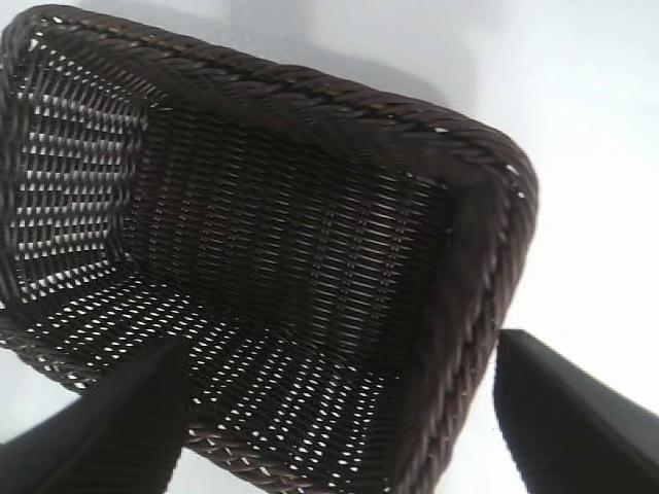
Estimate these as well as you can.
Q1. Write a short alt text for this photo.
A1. A dark brown woven container with nothing inside sits on a white surface, seen from above.

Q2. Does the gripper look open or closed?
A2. The gripper is open, with a wide gap between its two dark fingers.

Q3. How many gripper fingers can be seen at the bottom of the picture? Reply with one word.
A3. Two

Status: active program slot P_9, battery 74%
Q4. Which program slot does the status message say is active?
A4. Slot P_9

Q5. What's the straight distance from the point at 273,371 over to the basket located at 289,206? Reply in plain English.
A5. I'd say 104 millimeters.

